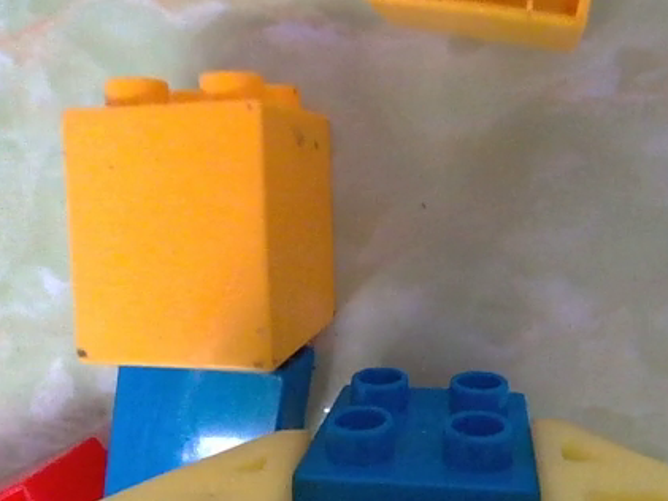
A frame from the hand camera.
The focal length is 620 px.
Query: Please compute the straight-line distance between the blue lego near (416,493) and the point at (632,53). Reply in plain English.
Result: Straight line: 78 mm.
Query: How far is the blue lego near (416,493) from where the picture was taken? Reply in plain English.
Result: The camera is 73 mm from the blue lego near (416,493).
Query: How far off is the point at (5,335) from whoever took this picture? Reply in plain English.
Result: Estimated at 142 mm.
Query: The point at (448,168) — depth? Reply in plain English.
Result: Somewhere near 109 mm.
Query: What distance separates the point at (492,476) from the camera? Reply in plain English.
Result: Estimated at 74 mm.
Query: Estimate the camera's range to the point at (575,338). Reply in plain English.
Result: The depth is 107 mm.
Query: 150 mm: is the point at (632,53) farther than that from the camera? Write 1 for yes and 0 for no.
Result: 0
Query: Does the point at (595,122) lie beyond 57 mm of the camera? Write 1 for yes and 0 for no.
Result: 1
